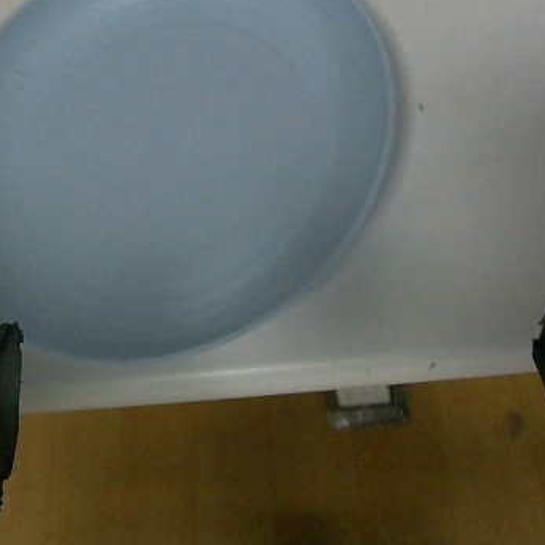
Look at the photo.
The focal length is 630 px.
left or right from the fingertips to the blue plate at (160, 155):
left
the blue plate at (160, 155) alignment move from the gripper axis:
left 28 mm and down 70 mm
